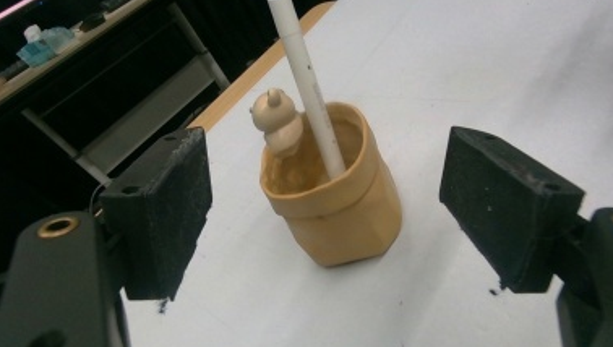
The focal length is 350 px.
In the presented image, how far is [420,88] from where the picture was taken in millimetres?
324

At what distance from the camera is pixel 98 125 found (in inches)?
59.35

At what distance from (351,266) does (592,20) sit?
0.950ft

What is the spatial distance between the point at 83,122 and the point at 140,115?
236 mm

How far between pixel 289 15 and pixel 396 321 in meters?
0.177

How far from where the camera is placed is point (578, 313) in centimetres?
6.8

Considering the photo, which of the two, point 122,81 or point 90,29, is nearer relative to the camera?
point 90,29

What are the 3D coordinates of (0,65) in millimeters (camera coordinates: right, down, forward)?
(-1082, -382, 1243)

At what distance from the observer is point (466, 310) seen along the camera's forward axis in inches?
7.08

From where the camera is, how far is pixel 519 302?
0.173m

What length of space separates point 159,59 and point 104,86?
0.923ft

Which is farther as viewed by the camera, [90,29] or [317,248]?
[90,29]

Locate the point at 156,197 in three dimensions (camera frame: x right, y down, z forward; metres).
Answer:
(-0.032, 0.005, 0.076)

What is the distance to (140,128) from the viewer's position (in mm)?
1638

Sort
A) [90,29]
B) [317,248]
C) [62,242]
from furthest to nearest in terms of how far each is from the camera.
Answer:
[90,29], [317,248], [62,242]

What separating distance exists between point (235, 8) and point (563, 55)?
2.124m

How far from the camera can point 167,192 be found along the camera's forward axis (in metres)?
0.081

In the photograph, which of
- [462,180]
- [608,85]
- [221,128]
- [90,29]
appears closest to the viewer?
[462,180]

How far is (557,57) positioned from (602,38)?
34 millimetres

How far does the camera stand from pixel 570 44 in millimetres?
282

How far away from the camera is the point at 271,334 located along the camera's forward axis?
21.5cm

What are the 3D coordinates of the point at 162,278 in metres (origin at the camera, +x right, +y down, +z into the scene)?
(-0.032, 0.023, 0.078)

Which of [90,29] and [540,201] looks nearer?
[540,201]
